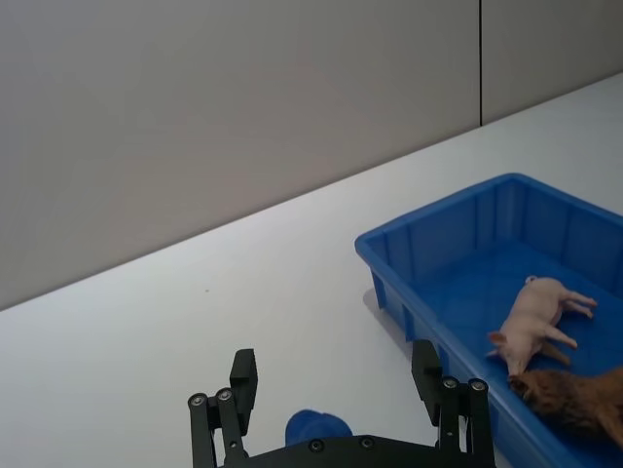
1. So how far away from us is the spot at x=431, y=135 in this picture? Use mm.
Around 628mm.
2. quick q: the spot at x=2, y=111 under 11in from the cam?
No.
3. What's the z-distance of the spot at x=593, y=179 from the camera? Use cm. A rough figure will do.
Around 45cm.
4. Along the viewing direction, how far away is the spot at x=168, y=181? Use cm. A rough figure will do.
Around 51cm.
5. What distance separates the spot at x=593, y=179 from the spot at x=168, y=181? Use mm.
Around 527mm.
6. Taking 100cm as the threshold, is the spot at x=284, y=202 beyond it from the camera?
No.
